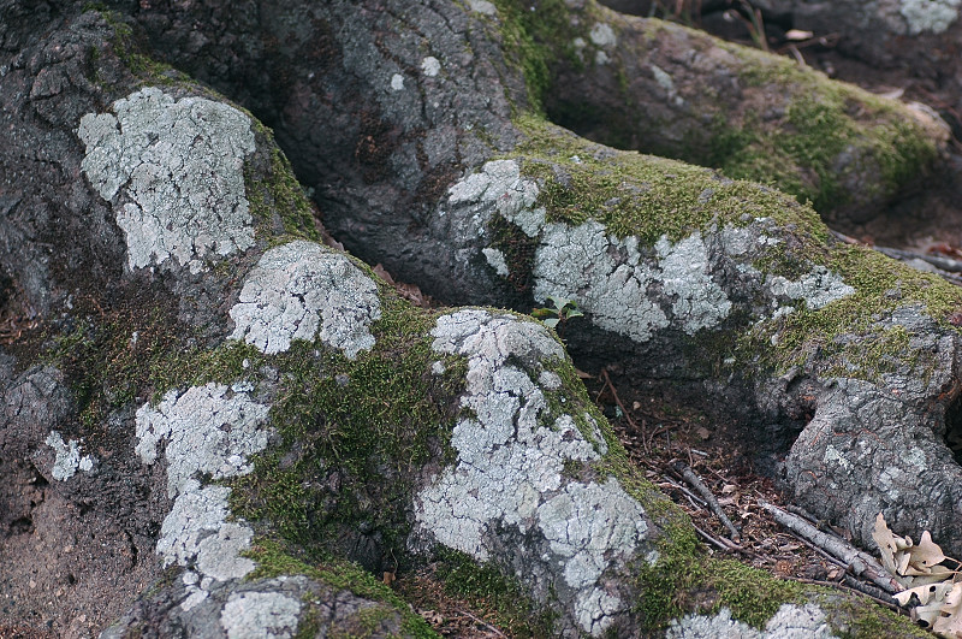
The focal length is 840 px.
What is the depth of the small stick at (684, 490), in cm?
329.9
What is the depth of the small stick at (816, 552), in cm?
298.4
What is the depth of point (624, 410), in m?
3.69
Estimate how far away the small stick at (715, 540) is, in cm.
299.2
